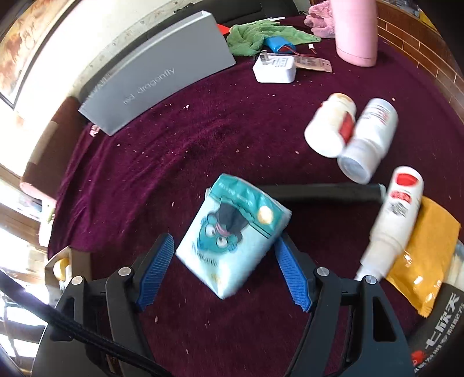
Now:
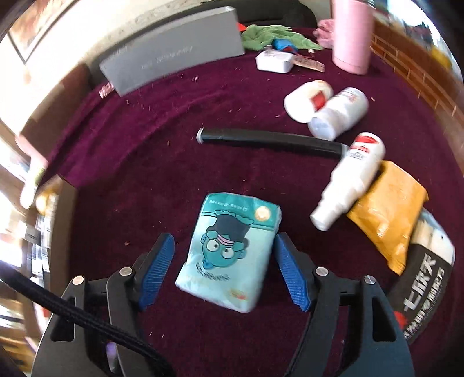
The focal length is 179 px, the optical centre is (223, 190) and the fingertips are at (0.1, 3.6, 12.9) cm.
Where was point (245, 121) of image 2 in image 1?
[260, 164]
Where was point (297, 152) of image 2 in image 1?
[333, 206]
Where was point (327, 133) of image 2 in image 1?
[362, 175]
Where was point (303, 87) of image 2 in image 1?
[323, 110]
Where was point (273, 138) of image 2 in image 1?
[303, 193]
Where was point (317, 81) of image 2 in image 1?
[336, 96]
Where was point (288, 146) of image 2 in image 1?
[322, 201]
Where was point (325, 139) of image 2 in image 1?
[361, 181]
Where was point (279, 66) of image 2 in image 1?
[282, 75]
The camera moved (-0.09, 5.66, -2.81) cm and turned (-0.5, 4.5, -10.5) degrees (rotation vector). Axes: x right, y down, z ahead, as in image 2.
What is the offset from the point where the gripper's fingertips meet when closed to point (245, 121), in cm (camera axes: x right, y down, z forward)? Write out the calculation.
In image 1: (260, 164)
Lens distortion: too large to triangulate
Depth by eye ~ 18.2 cm
Right of the camera ~ 2.4 cm
Down from the camera ~ -7.5 cm
From the fingertips = (right, down, depth) - fingertips = (2.4, -7.5, 18.2) - (0.1, 3.6, 12.9) = (2.3, -11.1, 5.3) cm
Between the fingers? no
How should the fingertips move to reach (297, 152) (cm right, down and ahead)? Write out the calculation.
In image 1: (333, 206)
Lens distortion: too large to triangulate
Depth by eye ~ 14.8 cm
Right of the camera ~ 6.6 cm
Down from the camera ~ -3.4 cm
From the fingertips = (right, down, depth) - fingertips = (6.6, -3.4, 14.8) - (0.1, 3.6, 12.9) = (6.5, -7.0, 1.9) cm
Between the fingers? no
